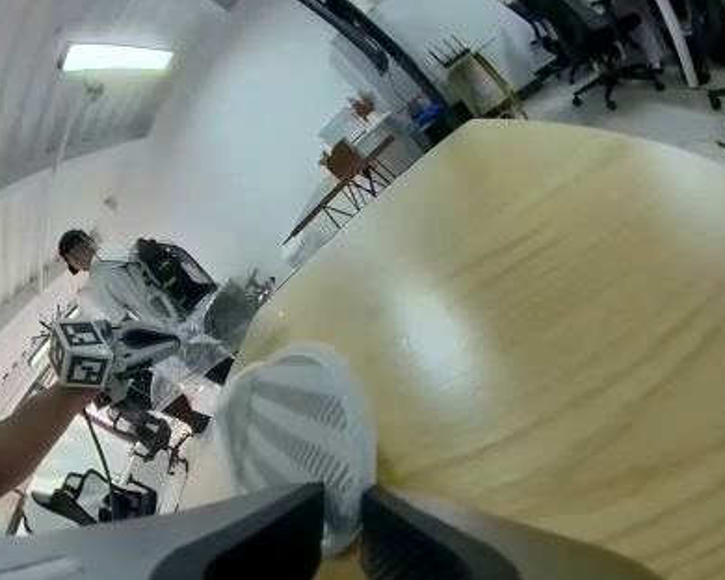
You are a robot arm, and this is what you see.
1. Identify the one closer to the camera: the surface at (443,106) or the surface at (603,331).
The surface at (603,331)
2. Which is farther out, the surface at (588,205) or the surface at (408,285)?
The surface at (408,285)
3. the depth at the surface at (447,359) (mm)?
159 mm
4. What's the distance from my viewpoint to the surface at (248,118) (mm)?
2916 mm
